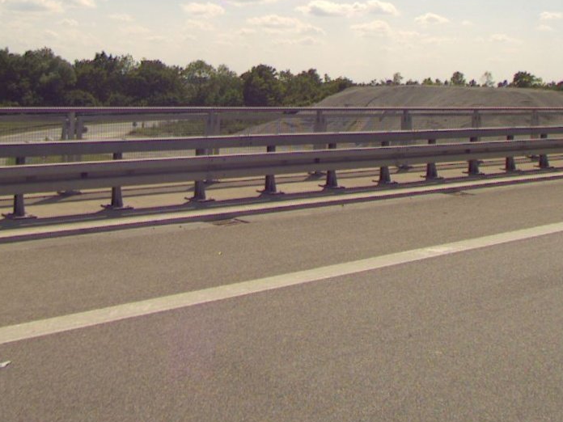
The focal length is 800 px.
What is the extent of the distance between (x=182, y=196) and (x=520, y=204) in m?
4.83

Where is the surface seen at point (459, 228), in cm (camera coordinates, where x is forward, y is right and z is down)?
(966, 202, 17)

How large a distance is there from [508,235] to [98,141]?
4763 millimetres

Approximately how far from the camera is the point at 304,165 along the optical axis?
460 inches

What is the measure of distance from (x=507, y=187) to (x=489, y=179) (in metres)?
0.47

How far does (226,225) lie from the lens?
372 inches

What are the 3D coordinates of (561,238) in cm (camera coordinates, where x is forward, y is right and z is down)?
(911, 296, 25)

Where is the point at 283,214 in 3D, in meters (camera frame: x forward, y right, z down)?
(10.46, 0.00, 0.04)

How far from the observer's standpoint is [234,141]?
11.0m

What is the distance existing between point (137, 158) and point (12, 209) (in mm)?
2400

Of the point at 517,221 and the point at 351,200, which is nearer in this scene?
the point at 517,221

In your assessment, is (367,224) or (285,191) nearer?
(367,224)

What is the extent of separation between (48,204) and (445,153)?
7297mm

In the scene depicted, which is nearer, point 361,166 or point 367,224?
point 367,224

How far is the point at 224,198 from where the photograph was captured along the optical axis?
10.9 meters

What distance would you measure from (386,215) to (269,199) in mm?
1586

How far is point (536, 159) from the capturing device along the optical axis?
18.4m

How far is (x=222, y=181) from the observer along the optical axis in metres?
12.1

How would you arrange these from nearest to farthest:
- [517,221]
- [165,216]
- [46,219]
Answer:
[46,219] → [165,216] → [517,221]

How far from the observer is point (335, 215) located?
10400 millimetres

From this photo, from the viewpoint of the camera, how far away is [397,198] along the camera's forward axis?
483 inches

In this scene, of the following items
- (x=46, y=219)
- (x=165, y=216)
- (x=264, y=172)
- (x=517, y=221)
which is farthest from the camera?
(x=264, y=172)

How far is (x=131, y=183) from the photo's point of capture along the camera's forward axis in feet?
31.4
